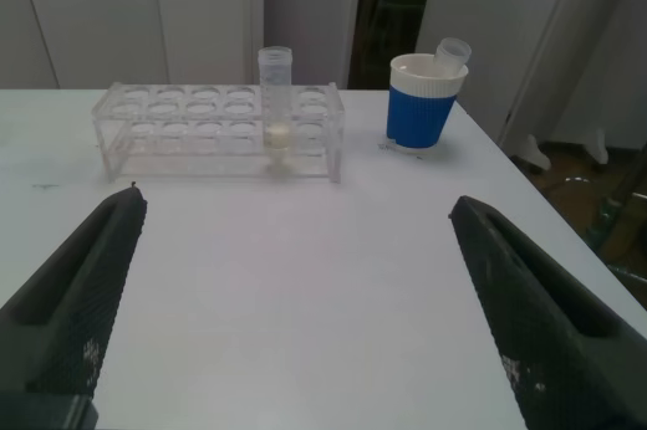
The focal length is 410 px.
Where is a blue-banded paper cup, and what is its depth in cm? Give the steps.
Location: (423, 92)
Edge pixels: (402, 148), (432, 56)
Apparent size = √((432 − 402)² + (148 − 56)²) = 97 px
Physical size ≈ 10.4 cm
Distance from the camera = focal length × physical size / apparent size = 410 × 10.4 / 97 = 44.0 cm
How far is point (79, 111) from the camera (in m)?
0.548
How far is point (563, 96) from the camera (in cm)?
163.1
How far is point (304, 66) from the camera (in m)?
1.238
